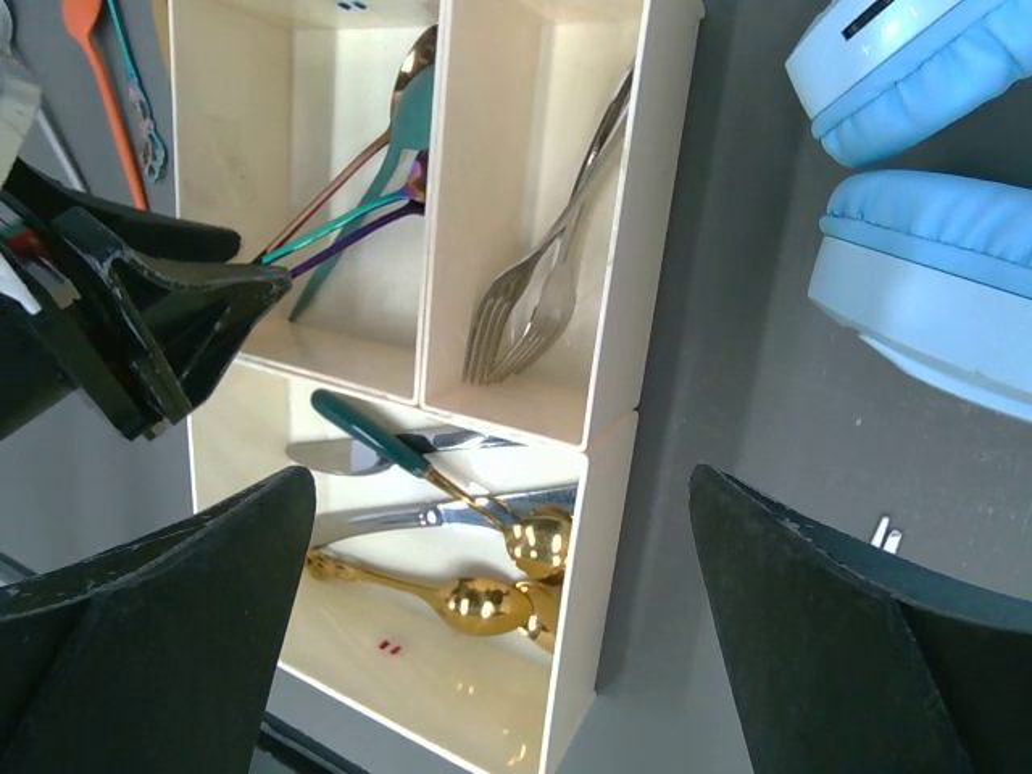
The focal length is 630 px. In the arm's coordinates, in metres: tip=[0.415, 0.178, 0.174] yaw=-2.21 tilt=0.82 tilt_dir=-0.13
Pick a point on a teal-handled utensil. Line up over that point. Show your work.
Teal-handled utensil: pixel (539, 536)
Going straight down, the gripper lands at: (662, 383)
Offset right in the picture ≈ -0.056 m
Offset up in the picture ≈ -0.082 m
Picture right, in the arm's axes = (cos(yaw), sin(yaw)) = (cos(-2.21), sin(-2.21)) = (-0.597, -0.803)
Picture up, in the arm's axes = (-sin(yaw), cos(yaw)) = (0.803, -0.597)
Move = offset right × picture right + offset up × picture up = -0.056 × (-0.597, -0.803) + (-0.082) × (0.803, -0.597) = (-0.032, 0.094) m
Goal = tip + move = (0.415, 0.178) + (-0.032, 0.094) = (0.383, 0.272) m
Length of the move = √((-0.032)² + 0.094²) = 0.099 m
Lined up before the move (within 0.02 m)? 0.099 ≥ 0.02, so no
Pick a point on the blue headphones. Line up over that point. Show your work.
Blue headphones: pixel (923, 266)
Going straight down, the gripper lands at: (662, 383)
Offset right in the picture ≈ 0.087 m
Offset up in the picture ≈ 0.049 m
Picture right, in the arm's axes = (cos(yaw), sin(yaw)) = (cos(-2.21), sin(-2.21)) = (-0.597, -0.803)
Picture up, in the arm's axes = (-sin(yaw), cos(yaw)) = (0.803, -0.597)
Move = offset right × picture right + offset up × picture up = 0.087 × (-0.597, -0.803) + 0.049 × (0.803, -0.597) = (-0.013, -0.099) m
Goal = tip + move = (0.415, 0.178) + (-0.013, -0.099) = (0.402, 0.079) m
Length of the move = √((-0.013)² + (-0.099)²) = 0.100 m
Lined up before the move (within 0.02 m)? 0.100 ≥ 0.02, so no
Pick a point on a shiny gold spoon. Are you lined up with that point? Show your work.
Shiny gold spoon: pixel (474, 605)
Going straight down, the gripper lands at: (662, 383)
Offset right in the picture ≈ -0.094 m
Offset up in the picture ≈ -0.130 m
Picture right, in the arm's axes = (cos(yaw), sin(yaw)) = (cos(-2.21), sin(-2.21)) = (-0.597, -0.803)
Picture up, in the arm's axes = (-sin(yaw), cos(yaw)) = (0.803, -0.597)
Move = offset right × picture right + offset up × picture up = -0.094 × (-0.597, -0.803) + (-0.130) × (0.803, -0.597) = (-0.048, 0.153) m
Goal = tip + move = (0.415, 0.178) + (-0.048, 0.153) = (0.367, 0.331) m
Length of the move = √((-0.048)² + 0.153²) = 0.160 m
Lined up (within 0.02 m)? 0.160 ≥ 0.02, so no
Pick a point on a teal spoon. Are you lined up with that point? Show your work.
Teal spoon: pixel (410, 133)
Going straight down, the gripper lands at: (662, 383)
Offset right in the picture ≈ -0.114 m
Offset up in the picture ≈ 0.111 m
Picture right, in the arm's axes = (cos(yaw), sin(yaw)) = (cos(-2.21), sin(-2.21)) = (-0.597, -0.803)
Picture up, in the arm's axes = (-sin(yaw), cos(yaw)) = (0.803, -0.597)
Move = offset right × picture right + offset up × picture up = -0.114 × (-0.597, -0.803) + 0.111 × (0.803, -0.597) = (0.157, 0.025) m
Goal = tip + move = (0.415, 0.178) + (0.157, 0.025) = (0.572, 0.203) m
Length of the move = √(0.157² + 0.025²) = 0.159 m
Lined up (within 0.02 m)? 0.159 ≥ 0.02, so no
